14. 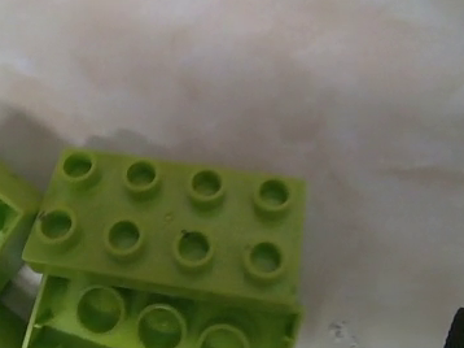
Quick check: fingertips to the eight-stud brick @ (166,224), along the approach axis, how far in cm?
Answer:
3.2 cm.
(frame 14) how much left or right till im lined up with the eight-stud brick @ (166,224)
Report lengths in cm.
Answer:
1.1 cm left.
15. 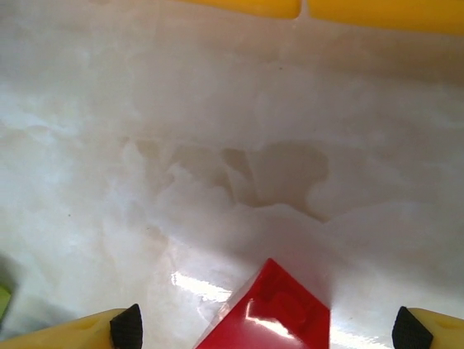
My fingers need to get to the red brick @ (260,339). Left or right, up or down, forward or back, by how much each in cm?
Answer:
0.2 cm left, 1.5 cm down and 0.8 cm forward.
